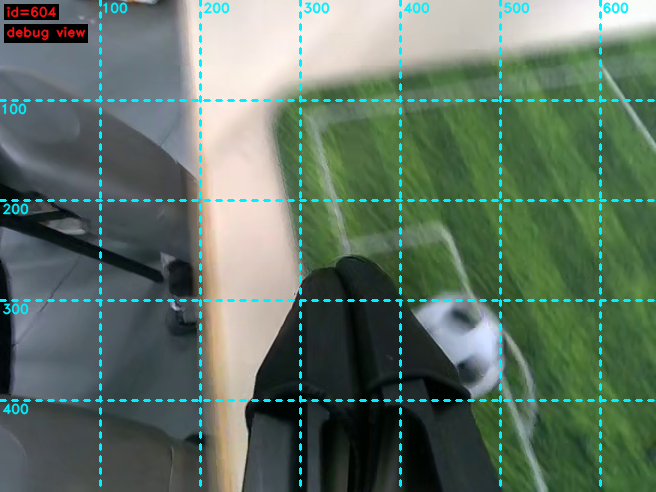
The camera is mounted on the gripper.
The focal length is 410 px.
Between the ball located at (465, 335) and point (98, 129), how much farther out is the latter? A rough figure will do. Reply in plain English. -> From the viewpoint, point (98, 129) is farther than the ball located at (465, 335) by approximately 0.24 m.
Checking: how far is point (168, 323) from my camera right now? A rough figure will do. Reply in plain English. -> Point (168, 323) appears at a camera distance of 0.88 m.
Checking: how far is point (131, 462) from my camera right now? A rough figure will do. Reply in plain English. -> Point (131, 462) appears at a camera distance of 0.28 m.
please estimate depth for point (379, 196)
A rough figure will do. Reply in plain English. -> The range from the camera to point (379, 196) is 0.13 m.
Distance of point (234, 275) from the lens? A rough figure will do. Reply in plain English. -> Along the camera's viewing axis, point (234, 275) is 0.12 m out.
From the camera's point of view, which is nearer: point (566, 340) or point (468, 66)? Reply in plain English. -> Checking point (566, 340) against point (468, 66), the one with less depth is point (566, 340).
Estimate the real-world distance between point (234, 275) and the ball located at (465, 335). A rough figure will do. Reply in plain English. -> Between point (234, 275) and the ball located at (465, 335), the distance is 0.07 m.
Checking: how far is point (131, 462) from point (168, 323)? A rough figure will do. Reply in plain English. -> The Euclidean distance from point (131, 462) to point (168, 323) measures 0.64 m.
